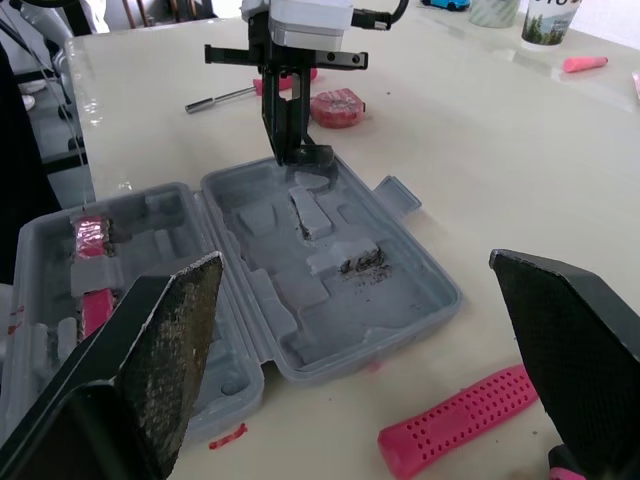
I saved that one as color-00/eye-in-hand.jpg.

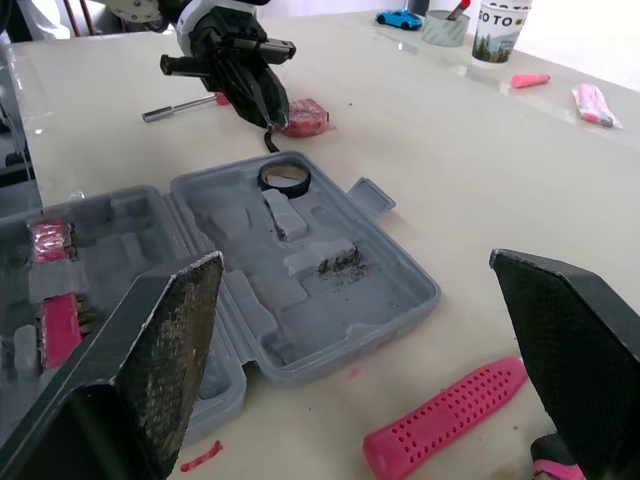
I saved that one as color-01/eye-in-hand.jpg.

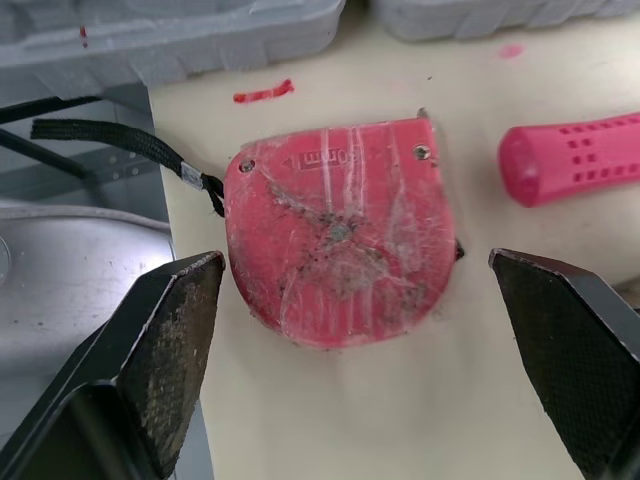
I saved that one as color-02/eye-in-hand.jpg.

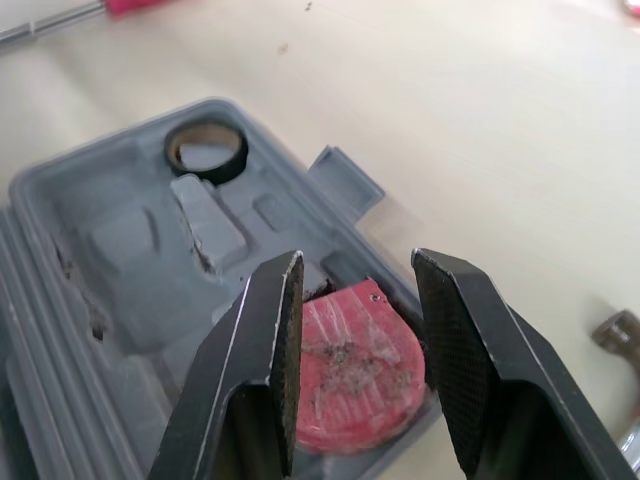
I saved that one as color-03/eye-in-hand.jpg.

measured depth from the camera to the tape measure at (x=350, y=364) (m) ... 0.15
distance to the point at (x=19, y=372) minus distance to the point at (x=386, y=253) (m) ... -0.04
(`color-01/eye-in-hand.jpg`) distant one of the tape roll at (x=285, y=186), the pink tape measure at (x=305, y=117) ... pink tape measure
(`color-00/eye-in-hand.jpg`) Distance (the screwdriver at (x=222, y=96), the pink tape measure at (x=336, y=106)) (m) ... 0.15
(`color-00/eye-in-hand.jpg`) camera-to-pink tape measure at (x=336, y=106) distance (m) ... 0.42
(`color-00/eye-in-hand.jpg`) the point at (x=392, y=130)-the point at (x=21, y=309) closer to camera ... point at (x=21, y=309)
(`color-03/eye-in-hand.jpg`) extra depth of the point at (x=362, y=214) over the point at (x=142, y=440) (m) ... 0.06
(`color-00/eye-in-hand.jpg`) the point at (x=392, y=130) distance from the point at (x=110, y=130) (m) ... 0.31
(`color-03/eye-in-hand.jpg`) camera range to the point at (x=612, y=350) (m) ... 0.18
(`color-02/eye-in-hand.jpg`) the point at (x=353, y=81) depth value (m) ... 0.13
